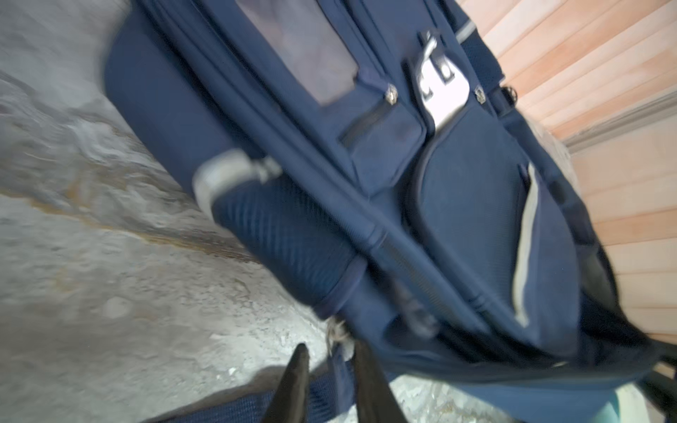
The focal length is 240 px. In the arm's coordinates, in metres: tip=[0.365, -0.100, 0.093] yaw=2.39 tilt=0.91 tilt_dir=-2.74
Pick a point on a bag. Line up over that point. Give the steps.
Bag: pixel (335, 124)
Going straight down, the gripper lands at: (274, 335)
Offset right in the image ~ 0.001 m
Offset up in the image ~ 0.101 m
Image right, in the arm's axes = (cos(yaw), sin(yaw)) = (cos(2.39), sin(2.39)) = (-0.731, 0.683)
Image up, in the arm's axes = (-sin(yaw), cos(yaw)) = (-0.683, -0.731)
Move = offset right * image right + offset up * image up = 0.001 * (-0.731, 0.683) + 0.101 * (-0.683, -0.731) = (-0.070, -0.073) m
Goal = tip + move = (0.365, -0.100) + (-0.070, -0.073) = (0.295, -0.173) m
Length of the move = sqrt((-0.070)**2 + (-0.073)**2) = 0.101 m
Already lined up (within 0.02 m)? 0.101 >= 0.02, so no
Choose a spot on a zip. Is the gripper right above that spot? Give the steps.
Zip: pixel (363, 124)
Going straight down, the gripper lands at: (274, 335)
Offset right in the image ~ 0.019 m
Offset up in the image ~ 0.108 m
Image right, in the arm's axes = (cos(yaw), sin(yaw)) = (cos(2.39), sin(2.39)) = (-0.731, 0.683)
Image up, in the arm's axes = (-sin(yaw), cos(yaw)) = (-0.683, -0.731)
Move = offset right * image right + offset up * image up = 0.019 * (-0.731, 0.683) + 0.108 * (-0.683, -0.731) = (-0.088, -0.066) m
Goal = tip + move = (0.365, -0.100) + (-0.088, -0.066) = (0.277, -0.166) m
Length of the move = sqrt((-0.088)**2 + (-0.066)**2) = 0.110 m
Lined up (within 0.02 m)? 0.110 >= 0.02, so no
